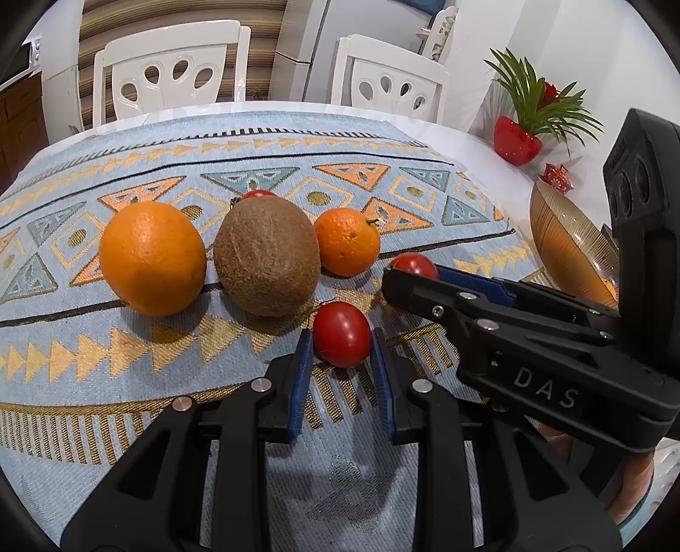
### Tell me which of the small orange @ [347, 242] and the tomato @ [342, 333] is more distant from the lens.
the small orange

### How far is it from the small orange @ [347, 242] over to the tomato @ [342, 333]? Report lengths in millimetres. No need to be exact. Spell it out.
fifty-one millimetres

### distance from camera to the patterned cloth @ [128, 382]? Report lengths in millimetres. No need to be exact. Spell it out.
eighty-seven millimetres

### What is the depth value of the surface at [551, 297]? Report lengths in millimetres. No need to be exact. Spell it out.
one hundred four millimetres

### camera to the surface at [406, 478] distance pls
Report lengths in millimetres. No need to be exact. Spell it out.
ninety-four millimetres

### Which one is more in the foreground, the surface at [249, 429] or the surface at [254, 265]?
the surface at [249, 429]

### What is the distance between the camera and the surface at [552, 314]? Report lengths in millimetres. No need to be exact. Spell it out.
one hundred three millimetres

